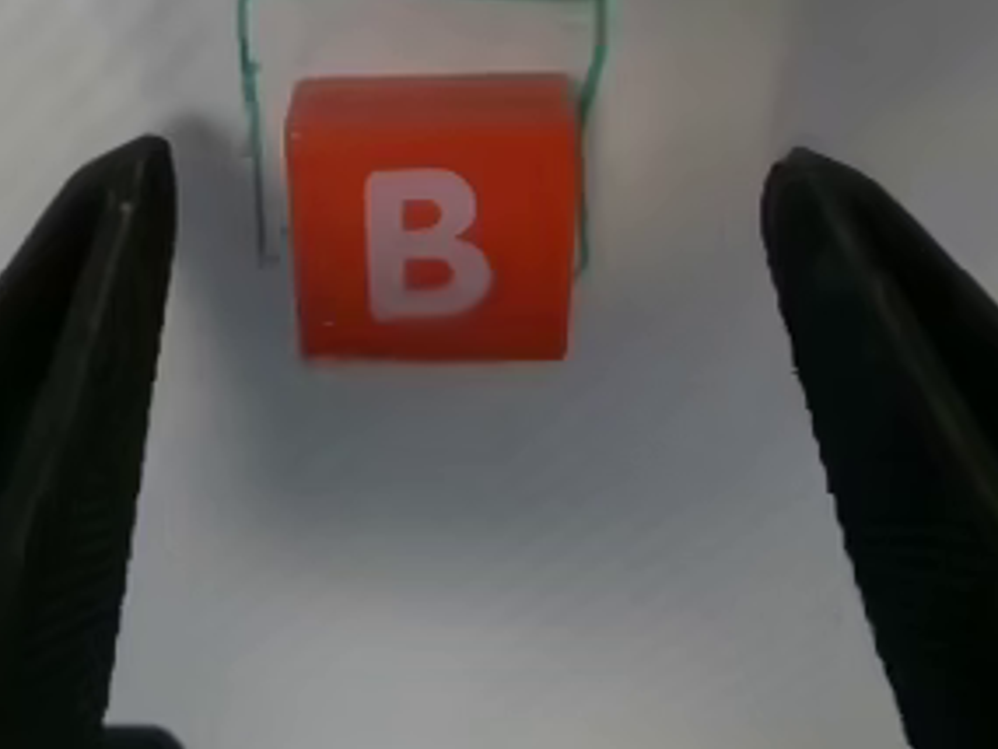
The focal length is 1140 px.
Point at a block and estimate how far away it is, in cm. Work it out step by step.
Position in the image: (435, 155)
Opposite edges: (292, 217), (576, 217)
Apparent size = 576 - 292 = 284 px
True size ≈ 3.0 cm
Depth = focal length * true size / apparent size = 1140 * 3.0 / 284 = 12.0 cm
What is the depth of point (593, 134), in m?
0.130
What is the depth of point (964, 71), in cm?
12.6
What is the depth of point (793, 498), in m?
0.153
